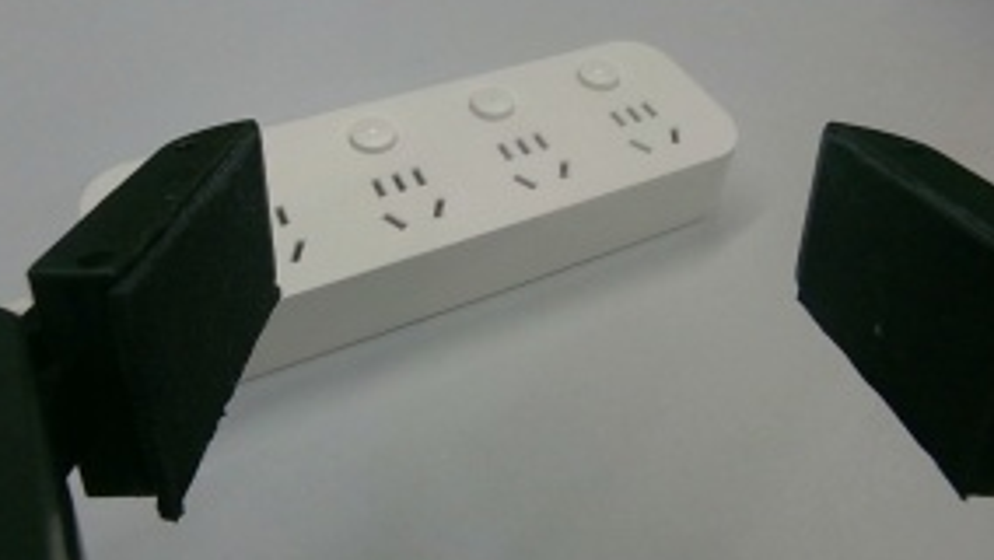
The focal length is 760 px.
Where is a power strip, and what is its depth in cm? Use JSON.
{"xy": [449, 190], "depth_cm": 22.8}
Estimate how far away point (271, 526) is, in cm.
18.9
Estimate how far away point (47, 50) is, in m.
0.321
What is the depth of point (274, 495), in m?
0.195
